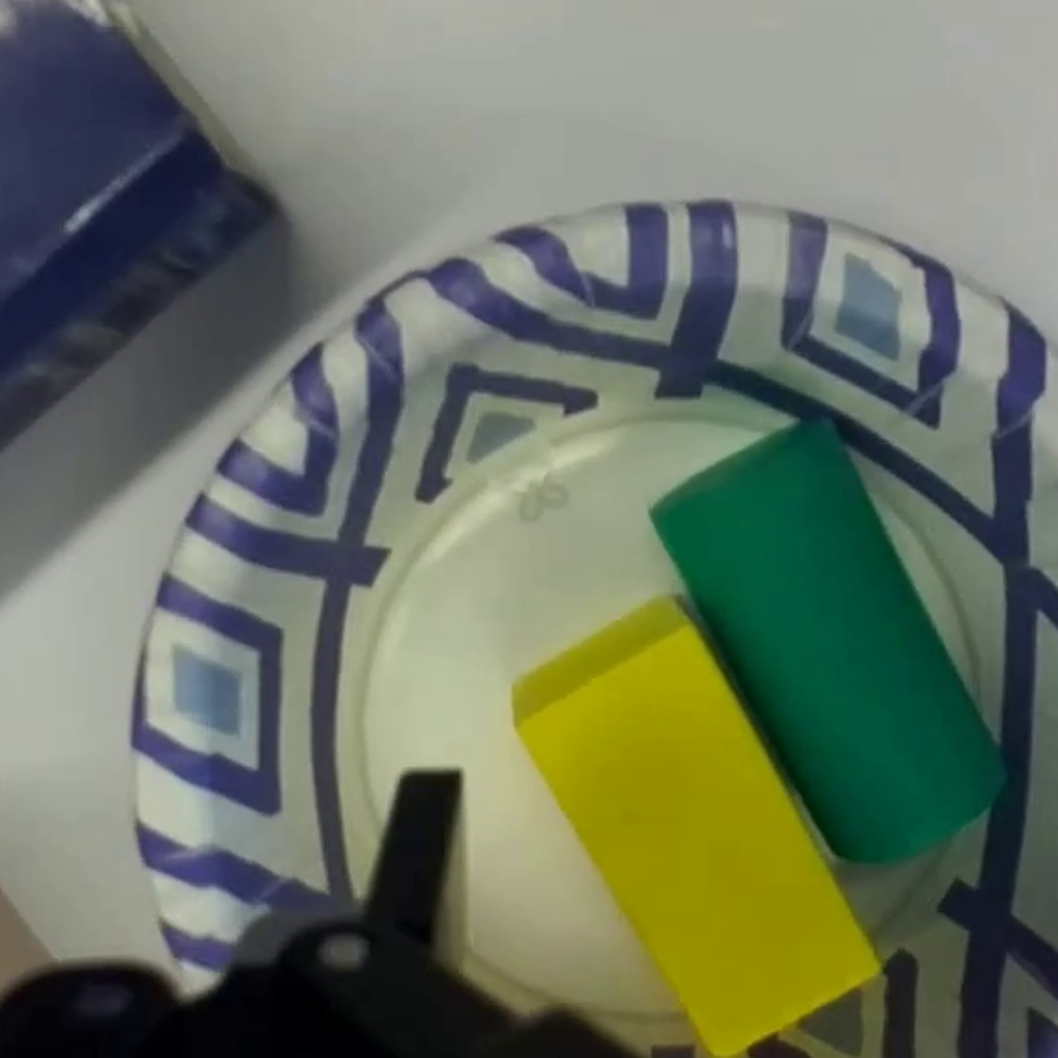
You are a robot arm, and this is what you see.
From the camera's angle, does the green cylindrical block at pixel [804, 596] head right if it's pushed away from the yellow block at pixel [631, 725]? yes
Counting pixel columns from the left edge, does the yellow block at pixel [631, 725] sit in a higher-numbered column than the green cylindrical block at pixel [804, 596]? no
